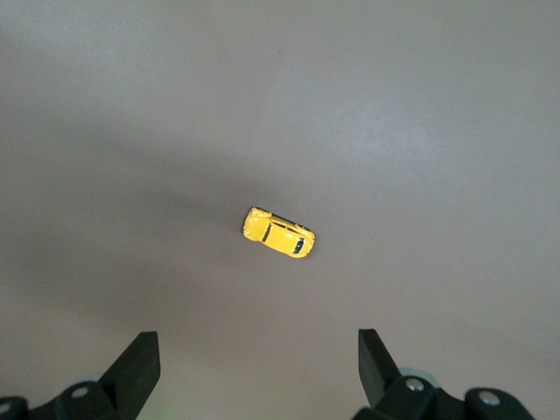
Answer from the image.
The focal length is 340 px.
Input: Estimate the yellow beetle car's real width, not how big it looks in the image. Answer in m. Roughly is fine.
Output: 0.05 m
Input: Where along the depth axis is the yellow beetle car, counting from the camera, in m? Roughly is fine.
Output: 0.48 m
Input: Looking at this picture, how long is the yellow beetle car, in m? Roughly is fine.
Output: 0.10 m
